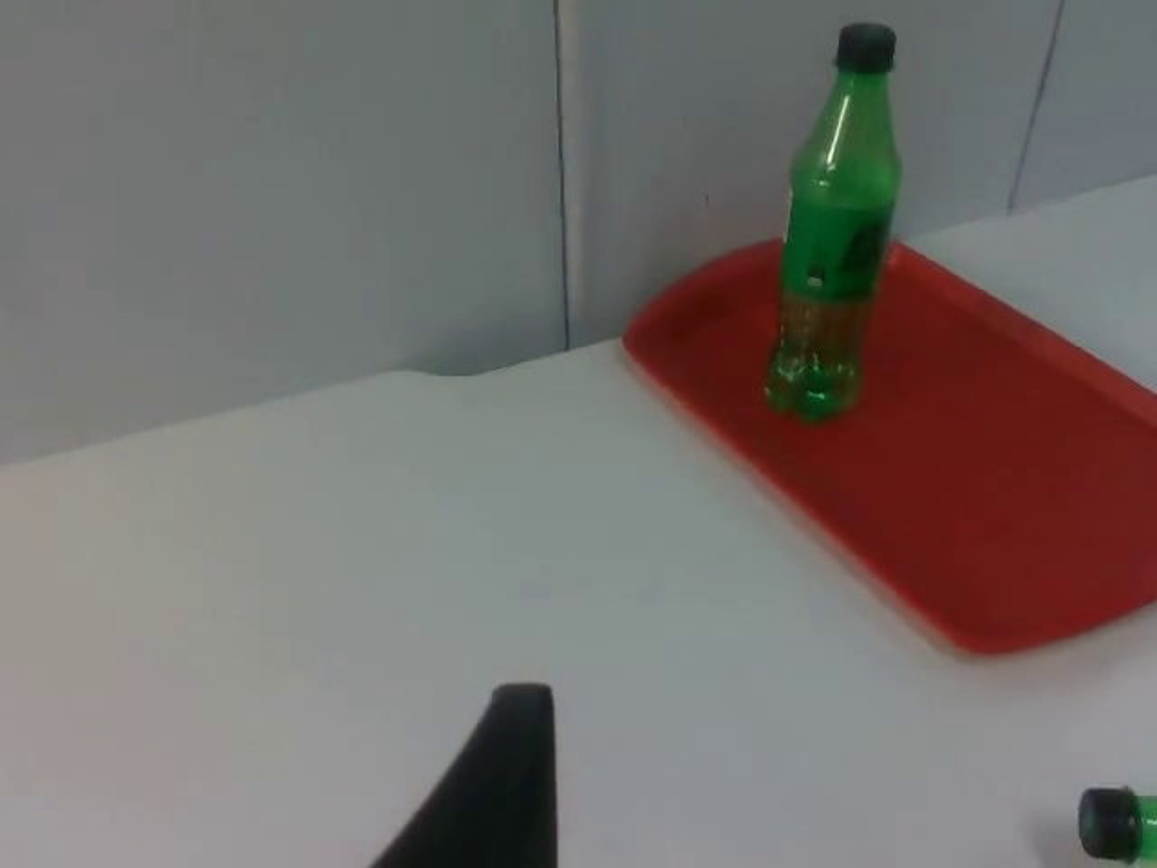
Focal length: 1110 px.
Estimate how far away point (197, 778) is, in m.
0.53
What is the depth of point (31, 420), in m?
0.68
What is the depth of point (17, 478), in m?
0.69
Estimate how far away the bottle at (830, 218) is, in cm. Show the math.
Physical size ≈ 5.7 cm
Opposite edges: (791, 211), (891, 231)
Size in pixels = √((891 - 791)² + (231 - 211)²) = 102 px
Distance from the camera = focal length × physical size / size in pixels = 1110 × 5.7 / 102 = 62.0 cm
